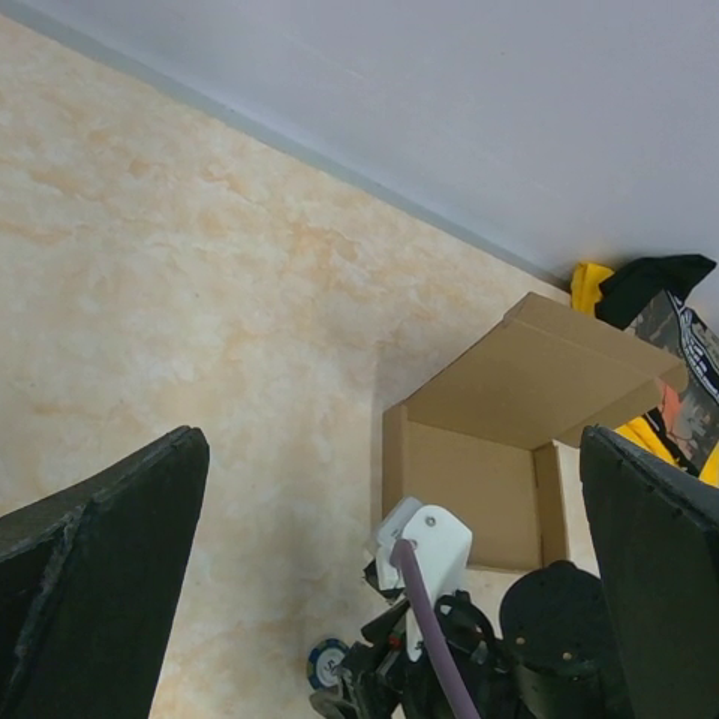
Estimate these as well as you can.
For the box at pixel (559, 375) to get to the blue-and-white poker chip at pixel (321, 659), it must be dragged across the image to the left.
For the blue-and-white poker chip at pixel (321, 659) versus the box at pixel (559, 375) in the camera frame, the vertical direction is down.
